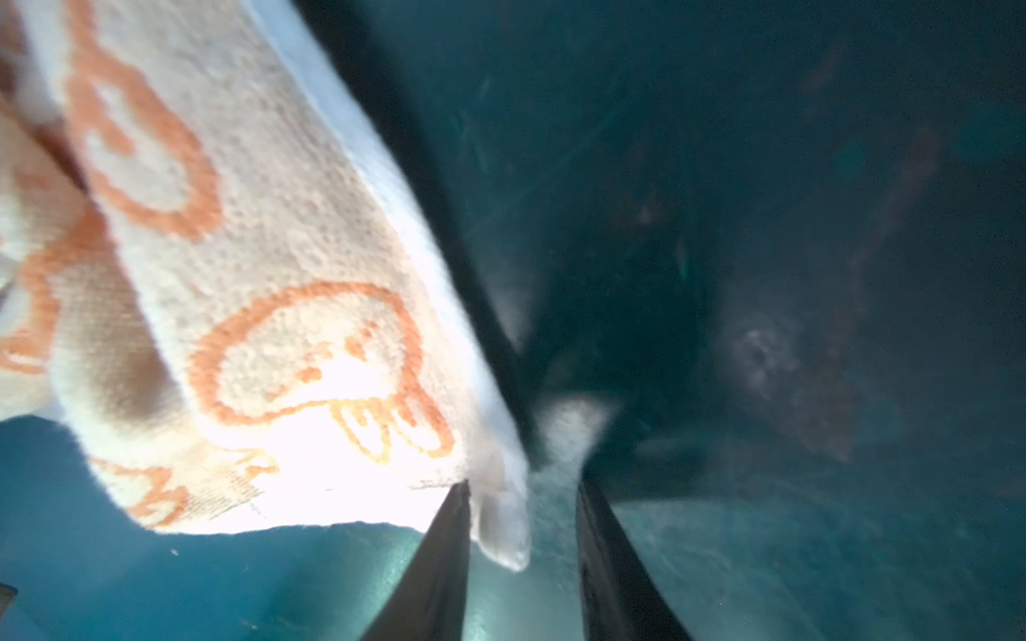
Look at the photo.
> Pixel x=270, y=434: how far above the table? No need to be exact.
Approx. 16mm.
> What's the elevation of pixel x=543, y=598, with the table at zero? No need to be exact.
Approx. 0mm.
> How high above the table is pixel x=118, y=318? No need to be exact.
Approx. 22mm.
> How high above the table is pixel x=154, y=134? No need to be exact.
Approx. 19mm.
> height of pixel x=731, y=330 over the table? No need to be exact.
Approx. 0mm.
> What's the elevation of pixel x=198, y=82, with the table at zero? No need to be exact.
Approx. 16mm.
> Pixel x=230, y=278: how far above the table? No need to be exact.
Approx. 17mm.
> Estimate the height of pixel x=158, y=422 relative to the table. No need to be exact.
Approx. 22mm.
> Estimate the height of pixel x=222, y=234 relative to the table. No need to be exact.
Approx. 17mm.
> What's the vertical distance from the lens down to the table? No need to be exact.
Approx. 67mm.
